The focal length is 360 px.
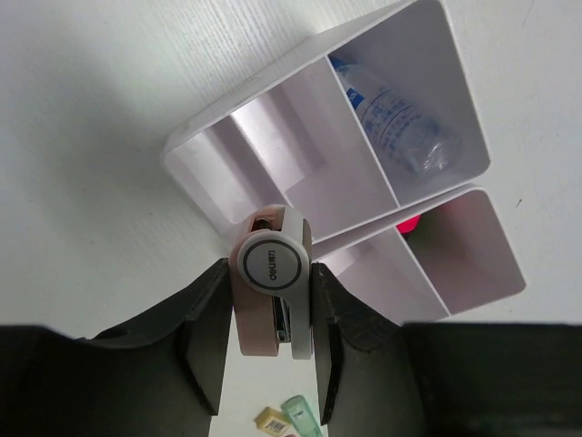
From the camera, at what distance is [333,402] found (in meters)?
0.07

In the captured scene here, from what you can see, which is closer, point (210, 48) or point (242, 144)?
point (210, 48)

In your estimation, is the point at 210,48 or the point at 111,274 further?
the point at 111,274

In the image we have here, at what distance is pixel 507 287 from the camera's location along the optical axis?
23.5cm

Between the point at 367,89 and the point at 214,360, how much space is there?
175 mm

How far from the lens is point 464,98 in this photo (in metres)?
0.17

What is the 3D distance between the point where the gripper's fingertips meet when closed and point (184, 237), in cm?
16.7

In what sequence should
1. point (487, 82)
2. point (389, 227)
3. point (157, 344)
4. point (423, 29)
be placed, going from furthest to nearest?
point (487, 82), point (389, 227), point (423, 29), point (157, 344)

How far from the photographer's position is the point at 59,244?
27.2cm

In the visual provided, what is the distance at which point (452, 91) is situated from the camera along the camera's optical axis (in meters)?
0.17

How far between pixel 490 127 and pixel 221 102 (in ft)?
0.85

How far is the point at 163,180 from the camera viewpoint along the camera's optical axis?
0.28 meters

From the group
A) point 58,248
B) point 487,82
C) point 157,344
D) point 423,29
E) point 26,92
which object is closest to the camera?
point 157,344

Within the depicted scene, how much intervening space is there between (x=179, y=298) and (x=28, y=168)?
222 millimetres

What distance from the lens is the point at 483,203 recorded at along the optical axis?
202 mm

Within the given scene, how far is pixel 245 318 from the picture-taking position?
0.446 ft

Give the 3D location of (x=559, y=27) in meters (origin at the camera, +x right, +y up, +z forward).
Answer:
(0.247, 0.174, 0.318)

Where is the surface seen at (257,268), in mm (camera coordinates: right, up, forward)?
(-9, -16, 124)

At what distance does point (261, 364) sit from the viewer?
0.37 metres

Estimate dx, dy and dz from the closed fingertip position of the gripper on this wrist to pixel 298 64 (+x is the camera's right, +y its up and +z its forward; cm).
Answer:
(1.2, 9.3, 2.3)

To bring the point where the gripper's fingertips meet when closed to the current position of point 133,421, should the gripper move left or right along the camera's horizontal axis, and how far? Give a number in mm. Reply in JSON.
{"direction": "left", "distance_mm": 20}

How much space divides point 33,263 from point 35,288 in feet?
0.07

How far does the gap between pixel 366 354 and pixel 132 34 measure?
263mm

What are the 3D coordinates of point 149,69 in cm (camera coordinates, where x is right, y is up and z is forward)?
(-9.3, 10.5, 24.5)

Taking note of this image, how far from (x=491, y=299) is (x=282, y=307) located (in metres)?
0.18

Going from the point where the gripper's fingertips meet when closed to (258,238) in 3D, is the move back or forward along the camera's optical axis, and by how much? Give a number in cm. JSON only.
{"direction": "back", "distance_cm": 3.0}

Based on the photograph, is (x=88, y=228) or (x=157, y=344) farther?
(x=88, y=228)
